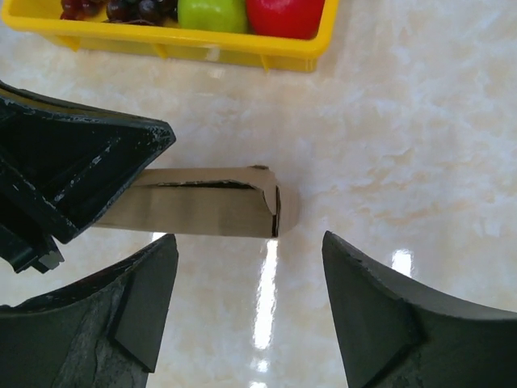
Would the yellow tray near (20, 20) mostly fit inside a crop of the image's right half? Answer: no
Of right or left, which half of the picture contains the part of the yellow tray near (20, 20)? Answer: left
